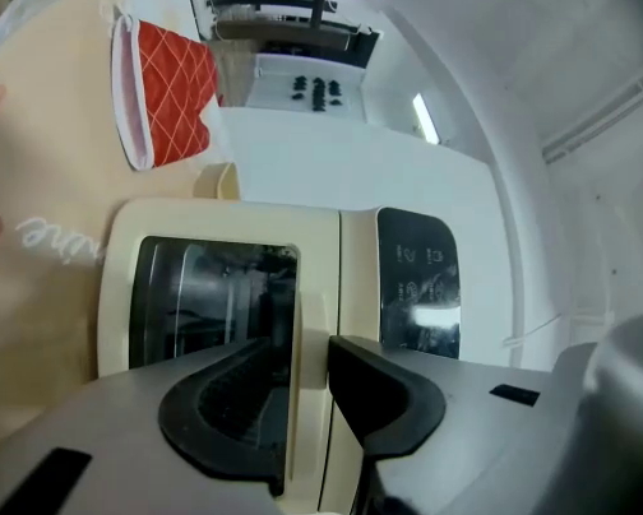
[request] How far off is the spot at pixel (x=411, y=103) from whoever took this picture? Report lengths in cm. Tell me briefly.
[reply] 262.2 centimetres from the camera.
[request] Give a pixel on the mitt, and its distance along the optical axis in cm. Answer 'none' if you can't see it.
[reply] (x=174, y=91), 10.6 centimetres
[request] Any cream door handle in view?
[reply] Yes
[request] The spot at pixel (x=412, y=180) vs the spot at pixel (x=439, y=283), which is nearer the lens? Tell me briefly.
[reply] It looks like the spot at pixel (x=439, y=283) is nearer.
